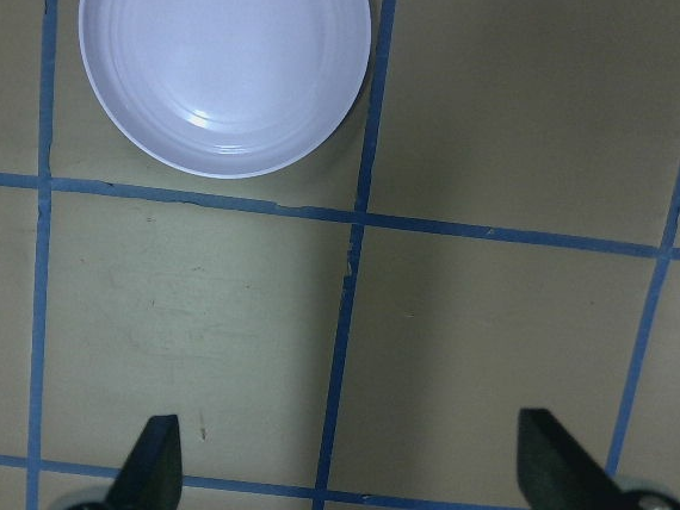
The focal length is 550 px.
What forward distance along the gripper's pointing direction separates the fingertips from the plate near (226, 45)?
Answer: 26.2 centimeters
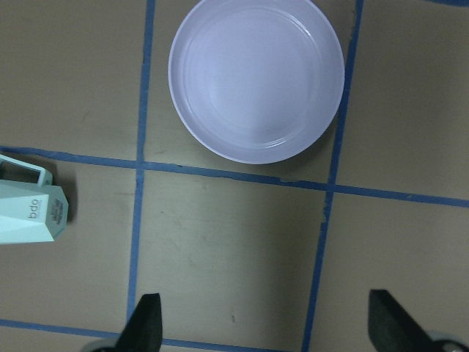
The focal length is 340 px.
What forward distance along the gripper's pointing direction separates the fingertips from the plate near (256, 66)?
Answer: 26.7 centimeters
